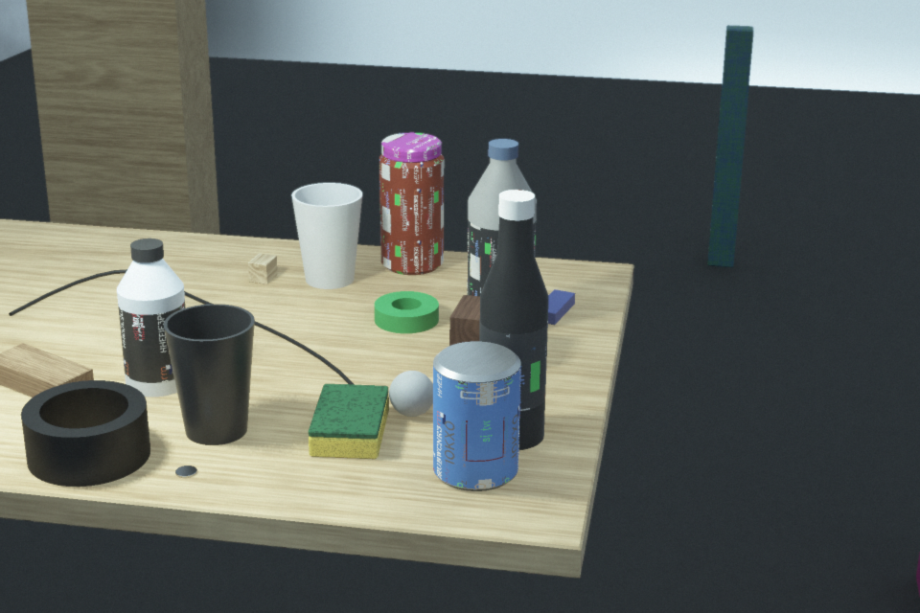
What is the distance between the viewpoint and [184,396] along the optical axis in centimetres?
133.2

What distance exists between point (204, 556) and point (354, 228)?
4.359 feet

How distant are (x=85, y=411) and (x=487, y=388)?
1.245 feet

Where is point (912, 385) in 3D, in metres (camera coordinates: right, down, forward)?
(1.046, 0.183, 3.474)

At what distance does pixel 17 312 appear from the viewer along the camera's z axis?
1.610 metres

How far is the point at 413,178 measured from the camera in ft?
5.447

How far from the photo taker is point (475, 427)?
1250 millimetres

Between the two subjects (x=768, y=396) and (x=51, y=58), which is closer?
(x=768, y=396)

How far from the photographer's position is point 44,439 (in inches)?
49.96

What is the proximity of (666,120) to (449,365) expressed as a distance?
426.2 cm

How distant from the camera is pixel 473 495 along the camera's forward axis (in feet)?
4.177

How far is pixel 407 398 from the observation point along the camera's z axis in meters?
1.377

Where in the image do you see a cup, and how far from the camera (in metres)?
[212, 370], 1.309 metres

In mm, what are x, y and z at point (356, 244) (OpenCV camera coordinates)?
(-116, -69, 1673)

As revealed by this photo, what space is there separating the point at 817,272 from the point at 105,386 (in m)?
3.038

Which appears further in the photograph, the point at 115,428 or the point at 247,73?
the point at 247,73

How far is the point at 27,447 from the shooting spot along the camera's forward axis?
1.293m

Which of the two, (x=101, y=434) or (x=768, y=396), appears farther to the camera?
(x=768, y=396)
